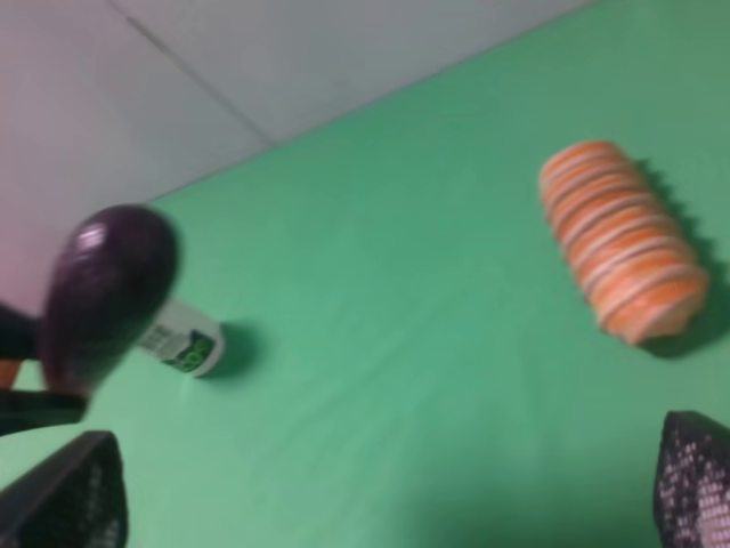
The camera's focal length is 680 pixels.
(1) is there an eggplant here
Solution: yes
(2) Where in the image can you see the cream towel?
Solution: not in the image
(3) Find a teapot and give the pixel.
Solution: no teapot visible
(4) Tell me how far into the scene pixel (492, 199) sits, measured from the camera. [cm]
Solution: 51.6 centimeters
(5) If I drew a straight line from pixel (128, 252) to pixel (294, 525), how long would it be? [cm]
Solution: 28.9 centimeters
